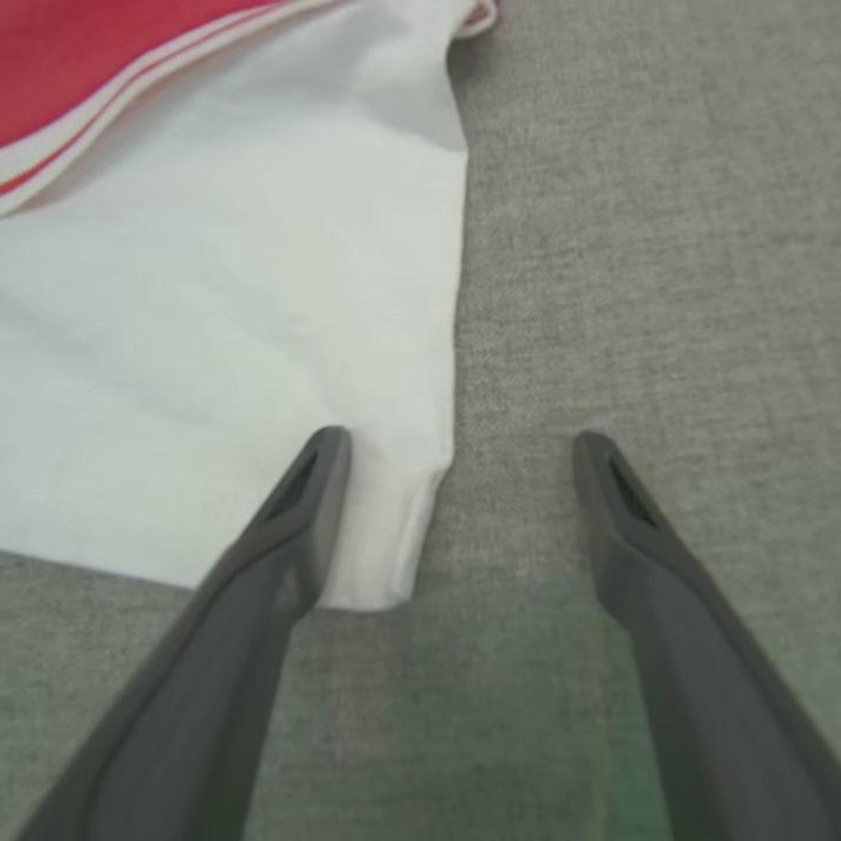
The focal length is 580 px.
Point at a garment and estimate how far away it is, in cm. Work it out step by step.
Position in the image: (119, 317)
Endpoints: (93, 567), (142, 55)
Span in the image = √((142 − 93)² + (567 − 55)²) = 514 px
Actual span ≈ 10.2 cm
Distance = focal length × actual span / span in the image = 580 × 10.2 / 514 = 11.5 cm
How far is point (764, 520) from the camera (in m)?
0.09
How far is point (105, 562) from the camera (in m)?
0.10
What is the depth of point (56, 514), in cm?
10.5
